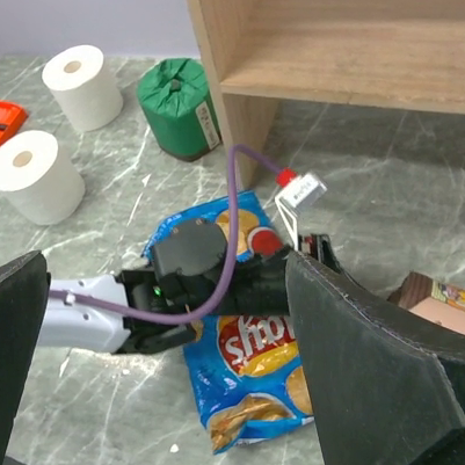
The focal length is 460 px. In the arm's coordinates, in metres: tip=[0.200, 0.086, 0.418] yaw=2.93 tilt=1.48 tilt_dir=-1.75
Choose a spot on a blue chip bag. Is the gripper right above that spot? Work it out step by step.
Blue chip bag: pixel (244, 360)
Where the gripper would land: (280, 433)
Offset right in the image ≈ -0.032 m
Offset up in the image ≈ 0.076 m
Image right, in the arm's axes = (cos(yaw), sin(yaw)) = (cos(2.93), sin(2.93)) = (-0.978, 0.210)
Image up, in the arm's axes = (-sin(yaw), cos(yaw)) = (-0.210, -0.978)
Move = offset right * image right + offset up * image up = -0.032 * (-0.978, 0.210) + 0.076 * (-0.210, -0.978) = (0.015, -0.081) m
Goal = tip + move = (0.200, 0.086) + (0.015, -0.081) = (0.215, 0.005) m
Distance to move = sqrt(0.015^2 + (-0.081)^2) = 0.082 m
Lined up (within 0.02 m)? 0.082 >= 0.02, so no
